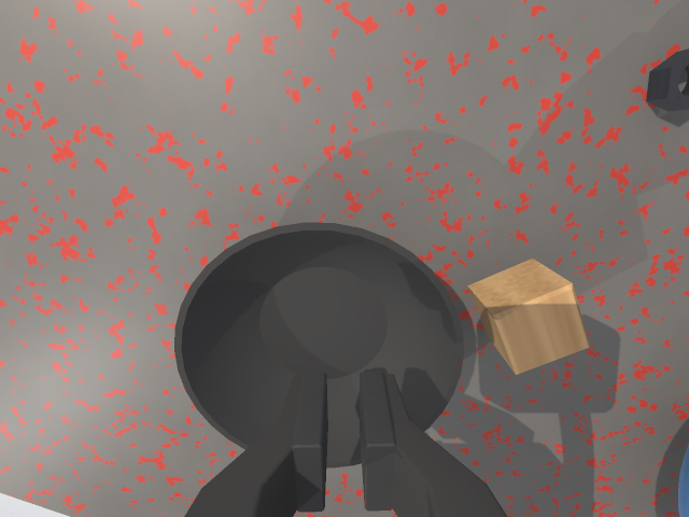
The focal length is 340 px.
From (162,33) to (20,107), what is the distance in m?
0.069

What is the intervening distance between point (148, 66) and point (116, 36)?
1.5 centimetres

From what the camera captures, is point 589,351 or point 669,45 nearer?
point 669,45

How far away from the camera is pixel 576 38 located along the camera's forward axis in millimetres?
134

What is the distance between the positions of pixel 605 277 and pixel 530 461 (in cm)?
12.4

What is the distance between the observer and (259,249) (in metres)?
0.138

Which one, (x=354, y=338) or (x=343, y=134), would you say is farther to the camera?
(x=354, y=338)

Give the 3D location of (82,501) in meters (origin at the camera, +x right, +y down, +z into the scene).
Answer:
(-0.171, 0.158, 0.220)

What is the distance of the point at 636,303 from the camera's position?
0.567ft

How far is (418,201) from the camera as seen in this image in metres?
0.155

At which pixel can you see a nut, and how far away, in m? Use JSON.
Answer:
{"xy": [666, 83], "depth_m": 0.131}

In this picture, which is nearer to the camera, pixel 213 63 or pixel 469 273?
pixel 213 63

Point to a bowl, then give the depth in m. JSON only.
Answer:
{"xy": [313, 325], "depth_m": 0.172}

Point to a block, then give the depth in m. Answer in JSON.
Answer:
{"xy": [530, 315], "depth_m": 0.138}

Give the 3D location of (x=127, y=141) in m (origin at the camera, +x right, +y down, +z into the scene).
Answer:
(-0.094, -0.051, 0.146)

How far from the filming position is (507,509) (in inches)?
8.80

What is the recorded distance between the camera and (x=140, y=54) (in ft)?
0.444

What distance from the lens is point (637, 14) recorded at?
13.1 centimetres

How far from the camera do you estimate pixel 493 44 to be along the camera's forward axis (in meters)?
0.135

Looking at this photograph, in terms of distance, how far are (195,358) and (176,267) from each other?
46 millimetres
